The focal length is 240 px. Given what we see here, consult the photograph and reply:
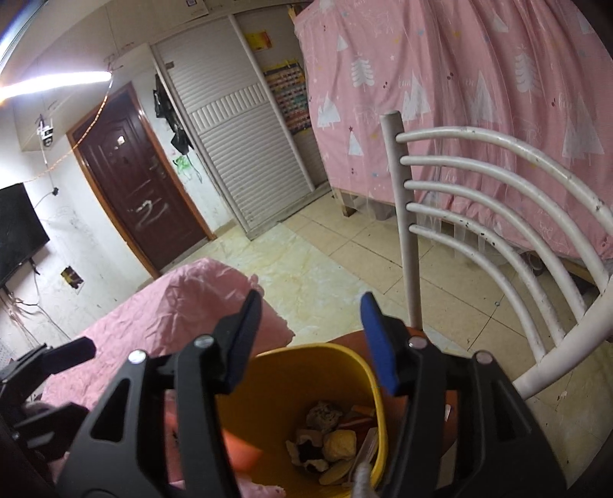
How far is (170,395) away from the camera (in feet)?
0.528

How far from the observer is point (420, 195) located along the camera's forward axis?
1015 mm

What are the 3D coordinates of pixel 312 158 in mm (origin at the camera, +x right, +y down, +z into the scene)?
(14, -784, 2122)

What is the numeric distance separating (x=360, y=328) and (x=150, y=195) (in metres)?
2.329

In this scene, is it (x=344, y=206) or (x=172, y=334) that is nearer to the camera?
(x=172, y=334)

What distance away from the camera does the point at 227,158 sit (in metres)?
1.730

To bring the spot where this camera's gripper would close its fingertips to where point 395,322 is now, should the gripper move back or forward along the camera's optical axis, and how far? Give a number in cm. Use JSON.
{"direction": "back", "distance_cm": 3.9}

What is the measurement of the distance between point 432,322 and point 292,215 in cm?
156.7

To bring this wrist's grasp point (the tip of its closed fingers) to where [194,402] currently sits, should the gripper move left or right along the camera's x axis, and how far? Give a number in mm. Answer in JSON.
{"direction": "left", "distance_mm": 33}

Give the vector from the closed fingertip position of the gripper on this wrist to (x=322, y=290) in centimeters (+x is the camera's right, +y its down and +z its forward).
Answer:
(6.6, 22.9, 114.5)

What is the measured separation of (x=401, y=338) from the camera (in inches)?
3.17

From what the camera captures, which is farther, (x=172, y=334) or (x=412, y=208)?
(x=412, y=208)

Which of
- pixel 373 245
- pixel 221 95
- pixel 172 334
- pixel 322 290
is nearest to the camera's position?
pixel 172 334

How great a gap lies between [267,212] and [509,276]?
187.0cm

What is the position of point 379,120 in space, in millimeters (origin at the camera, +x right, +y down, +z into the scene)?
(342, -604, 1032)

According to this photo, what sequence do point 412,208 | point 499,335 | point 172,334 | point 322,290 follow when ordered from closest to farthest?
point 172,334
point 412,208
point 499,335
point 322,290

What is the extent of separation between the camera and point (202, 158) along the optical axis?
64.29 inches

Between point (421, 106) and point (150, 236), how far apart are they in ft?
8.644

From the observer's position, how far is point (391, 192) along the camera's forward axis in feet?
3.884

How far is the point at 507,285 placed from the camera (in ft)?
0.589

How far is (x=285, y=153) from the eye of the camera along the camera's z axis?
195.3 cm

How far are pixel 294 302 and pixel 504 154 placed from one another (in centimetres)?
125.6

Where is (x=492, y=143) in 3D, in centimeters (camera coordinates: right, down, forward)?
(16.3, -8.8, 15.1)

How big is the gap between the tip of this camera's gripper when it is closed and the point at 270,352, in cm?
20.8

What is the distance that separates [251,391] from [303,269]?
3.884 feet

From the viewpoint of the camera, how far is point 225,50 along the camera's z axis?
1365 mm
